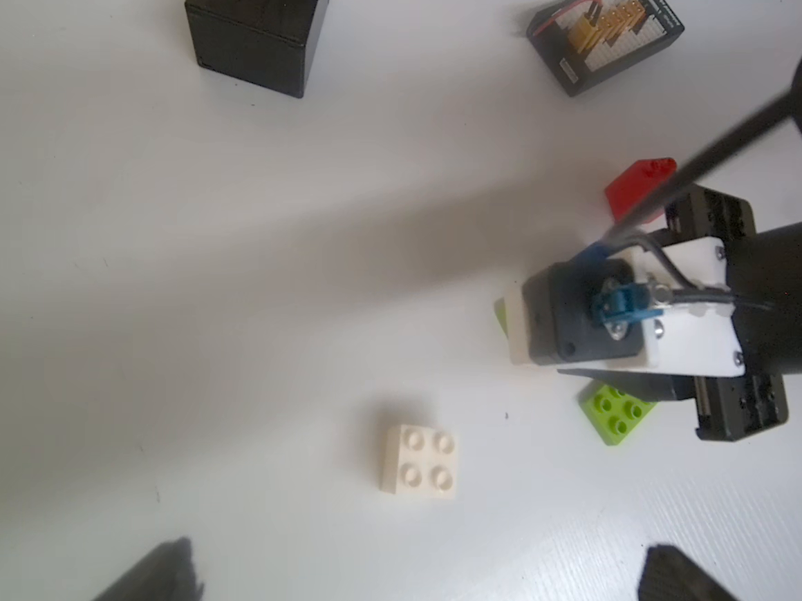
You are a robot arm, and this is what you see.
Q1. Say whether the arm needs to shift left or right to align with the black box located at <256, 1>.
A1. Left.

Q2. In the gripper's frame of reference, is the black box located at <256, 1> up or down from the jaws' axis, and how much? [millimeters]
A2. Up by 113 millimeters.

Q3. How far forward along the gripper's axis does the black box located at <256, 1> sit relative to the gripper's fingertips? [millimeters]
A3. 252 millimeters.

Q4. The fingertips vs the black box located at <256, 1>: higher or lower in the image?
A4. Lower.

